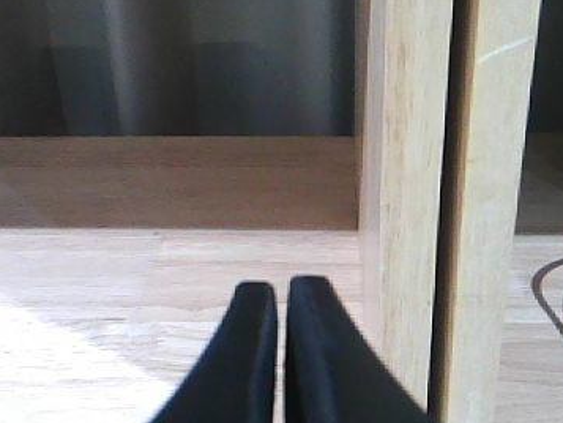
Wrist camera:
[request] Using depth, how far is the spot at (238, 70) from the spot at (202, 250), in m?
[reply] ~0.230 m
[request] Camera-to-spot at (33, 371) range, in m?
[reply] I'd say 0.364 m.
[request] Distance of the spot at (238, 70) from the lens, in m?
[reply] The depth is 0.629 m.
